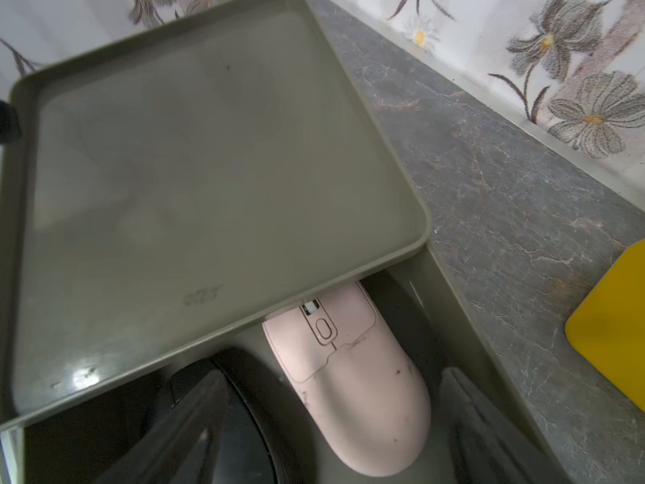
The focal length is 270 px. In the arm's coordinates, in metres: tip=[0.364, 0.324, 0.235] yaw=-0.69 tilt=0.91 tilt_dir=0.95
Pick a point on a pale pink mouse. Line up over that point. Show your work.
Pale pink mouse: at (353, 376)
Where the gripper would land: (335, 386)
Gap right in the image: about 0.008 m
Gap up in the image: about 0.004 m
Image right, in the arm's axes = (cos(yaw), sin(yaw)) = (cos(-0.69), sin(-0.69)) = (0.771, -0.637)
Image up, in the arm's axes = (-sin(yaw), cos(yaw)) = (0.637, 0.771)
Move = gap right * image right + gap up * image up = 0.008 * (0.771, -0.637) + 0.004 * (0.637, 0.771) = (0.009, -0.002) m
New position = tip + move = (0.364, 0.324) + (0.009, -0.002) = (0.373, 0.322) m
Length of the move = sqrt(0.009^2 + (-0.002)^2) = 0.009 m
Lined up already (within 0.02 m)? 0.009 < 0.02, so yes
